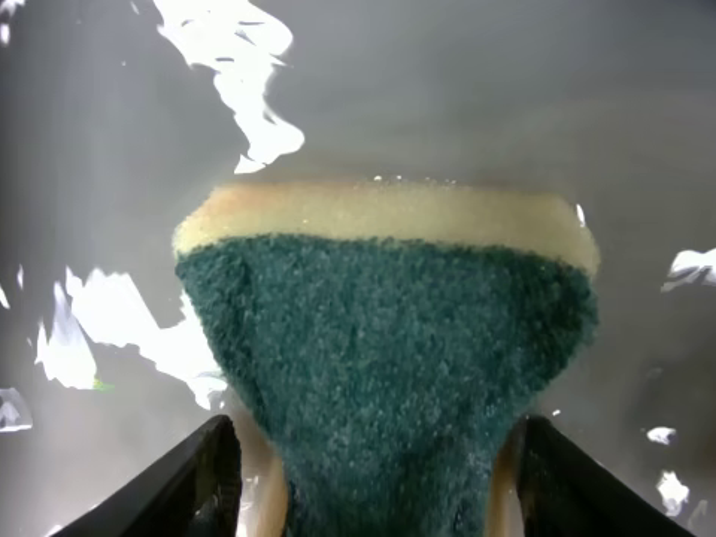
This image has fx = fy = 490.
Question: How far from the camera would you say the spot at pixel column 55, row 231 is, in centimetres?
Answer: About 8.8 cm.

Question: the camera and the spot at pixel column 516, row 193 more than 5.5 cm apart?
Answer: yes

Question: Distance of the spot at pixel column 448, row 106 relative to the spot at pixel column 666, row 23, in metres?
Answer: Around 0.032 m.

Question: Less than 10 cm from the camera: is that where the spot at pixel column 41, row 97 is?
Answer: yes

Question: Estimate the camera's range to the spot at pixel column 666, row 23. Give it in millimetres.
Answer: Estimated at 65 mm.

